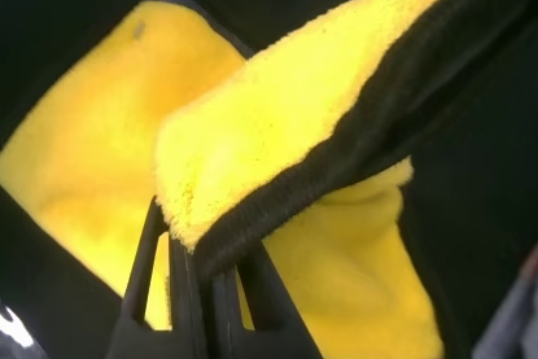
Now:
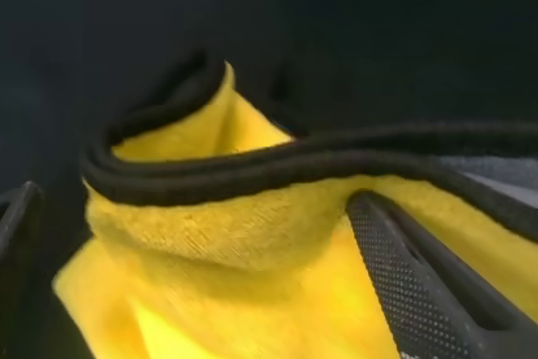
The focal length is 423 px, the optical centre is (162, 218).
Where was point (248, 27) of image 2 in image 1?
out of view
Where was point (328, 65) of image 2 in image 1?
out of view
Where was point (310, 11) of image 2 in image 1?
out of view
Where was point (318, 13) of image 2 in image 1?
out of view
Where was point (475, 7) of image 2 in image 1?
out of view
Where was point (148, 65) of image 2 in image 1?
out of view
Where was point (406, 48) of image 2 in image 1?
out of view
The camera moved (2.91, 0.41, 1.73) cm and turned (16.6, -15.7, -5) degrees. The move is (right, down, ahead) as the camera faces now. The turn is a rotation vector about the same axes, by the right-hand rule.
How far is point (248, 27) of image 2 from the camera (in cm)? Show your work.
Same point in image 1: out of view, so can't triangulate
Depth ≈ 26.8 cm
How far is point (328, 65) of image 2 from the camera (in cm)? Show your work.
Same point in image 1: out of view, so can't triangulate
Depth ≈ 24.1 cm
